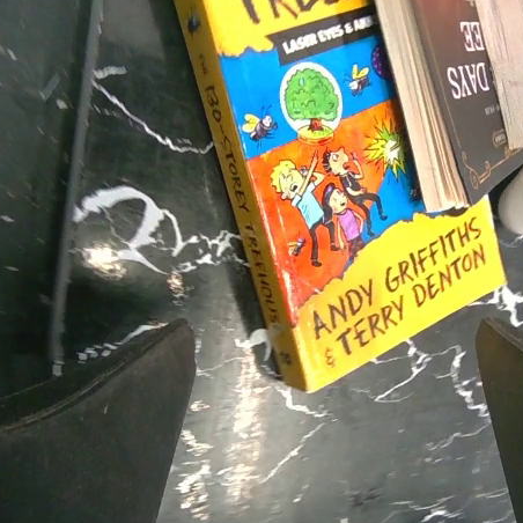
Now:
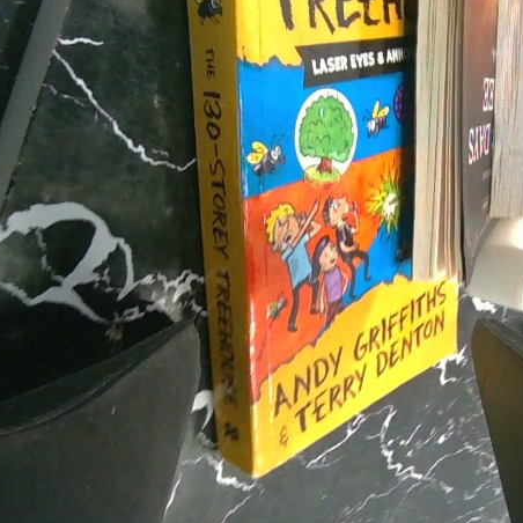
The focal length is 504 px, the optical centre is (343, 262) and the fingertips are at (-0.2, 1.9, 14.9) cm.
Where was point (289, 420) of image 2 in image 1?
[332, 343]
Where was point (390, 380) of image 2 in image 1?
[434, 310]
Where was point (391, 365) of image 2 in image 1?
[431, 296]
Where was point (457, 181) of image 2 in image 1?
[441, 116]
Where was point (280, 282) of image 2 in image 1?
[295, 225]
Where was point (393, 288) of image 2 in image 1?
[415, 225]
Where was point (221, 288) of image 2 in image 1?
[250, 238]
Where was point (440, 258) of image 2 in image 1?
[445, 188]
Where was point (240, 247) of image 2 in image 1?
[253, 199]
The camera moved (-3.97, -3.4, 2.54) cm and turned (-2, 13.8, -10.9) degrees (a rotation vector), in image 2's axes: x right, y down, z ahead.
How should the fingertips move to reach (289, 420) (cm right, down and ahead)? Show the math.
Same point in image 1: (332, 343)
Lens distortion: small
Corrected for the turn = (332, 343) rotated by (2, -13.8, 10.9) degrees = (194, 312)
Parallax in y = 312 - 420 = -108 px
Pixels from centre = 312 - 262 = 50 px
Depth = (focal length · move down - pixels from centre · move ahead) / parallax = (504 · (-3.4) - 50 · 2.54) / (-108) = (-1713.6 - 127) / (-108) = -1840.6 / (-108) = 17.0 cm
Right of the camera = (x - centre x) · depth / focal length = (289 - 343) · 17.0 / 504 = -1.8 cm
Down from the camera = (y - centre y) · depth / focal length = (420 - 262) · 17.0 / 504 = 5.3 cm
Offset = (right, down, depth) - fingertips = (-1.8, 5.3, 17.0) - (-0.2, 1.9, 14.9) = (-1.6, 3.4, 2.1) cm
Would the fingertips close on that exact spot? no
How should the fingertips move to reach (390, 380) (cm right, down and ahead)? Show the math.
Same point in image 1: (434, 310)
Lens distortion: small
Corrected for the turn = (434, 310) rotated by (2, -13.8, 10.9) degrees = (303, 296)
Parallax in x = 303 - 390 = -87 px
Pixels from centre = 303 - 343 = -40 px
Depth = (focal length · move right - pixels from centre · move ahead) / parallax = (504 · (-3.97) - (-40) · 2.54) / (-87) = (-2000.88 - (-101.6)) / (-87) = -1899.28 / (-87) = 21.8 cm
Right of the camera = (x - centre x) · depth / focal length = (390 - 343) · 21.8 / 504 = 2.0 cm
Down from the camera = (y - centre y) · depth / focal length = (380 - 262) · 21.8 / 504 = 5.1 cm
Offset = (right, down, depth) - fingertips = (2.0, 5.1, 21.8) - (-0.2, 1.9, 14.9) = (2.2, 3.2, 6.9) cm
Would the fingertips close on that exact spot? no
